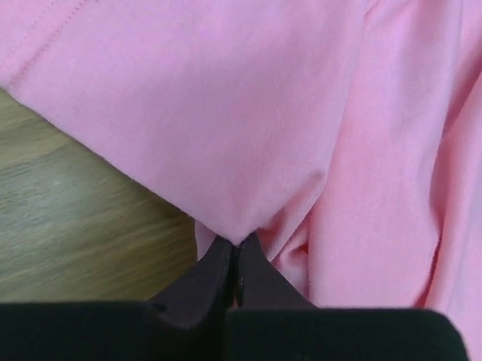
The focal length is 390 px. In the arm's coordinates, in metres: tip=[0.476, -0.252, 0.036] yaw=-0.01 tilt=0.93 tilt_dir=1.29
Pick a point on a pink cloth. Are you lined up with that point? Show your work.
Pink cloth: pixel (356, 102)
Spot straight below the gripper: (232, 226)
Offset right in the picture ≈ 0.053 m
Offset up in the picture ≈ 0.052 m
Picture right, in the arm's axes = (cos(yaw), sin(yaw)) = (cos(-0.01), sin(-0.01)) = (1.000, -0.010)
Picture up, in the arm's axes = (-sin(yaw), cos(yaw)) = (0.010, 1.000)
Move = offset right · picture right + offset up · picture up = 0.053 · (1.000, -0.010) + 0.052 · (0.010, 1.000) = (0.054, 0.051) m
Goal = tip + move = (0.476, -0.252) + (0.054, 0.051) = (0.530, -0.201) m
Length of the move = √(0.054² + 0.051²) = 0.074 m
Lined up (within 0.02 m)? 0.074 ≥ 0.02, so no
